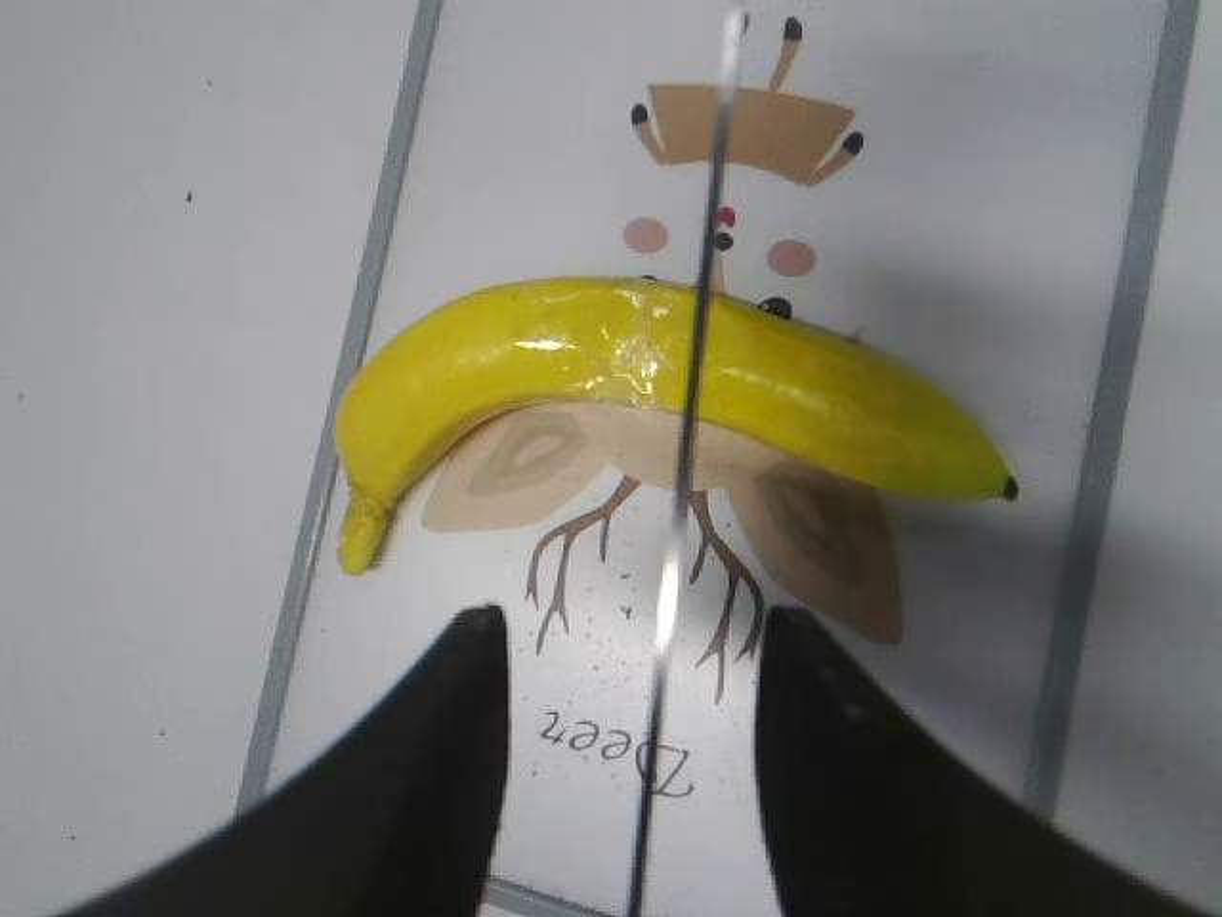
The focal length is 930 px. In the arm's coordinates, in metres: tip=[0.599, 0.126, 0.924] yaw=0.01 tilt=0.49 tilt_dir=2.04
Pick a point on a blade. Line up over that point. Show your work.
Blade: pixel (692, 383)
Going straight down, the gripper lands at: (750, 588)
Error right in the picture ~ -0.013 m
Error up in the picture ~ 0.055 m
Picture right, in the arm's axes = (cos(yaw), sin(yaw)) = (cos(0.01), sin(0.01)) = (1.000, 0.010)
Picture up, in the arm's axes = (-sin(yaw), cos(yaw)) = (-0.010, 1.000)
Move = error right * picture right + error up * picture up = -0.013 * (1.000, 0.010) + 0.055 * (-0.010, 1.000) = (-0.014, 0.055) m
New position = tip + move = (0.599, 0.126) + (-0.014, 0.055) = (0.585, 0.181) m
Length of the move = sqrt((-0.014)**2 + 0.055**2) = 0.057 m
Lined up before the move (within 0.02 m)? 0.057 >= 0.02, so no
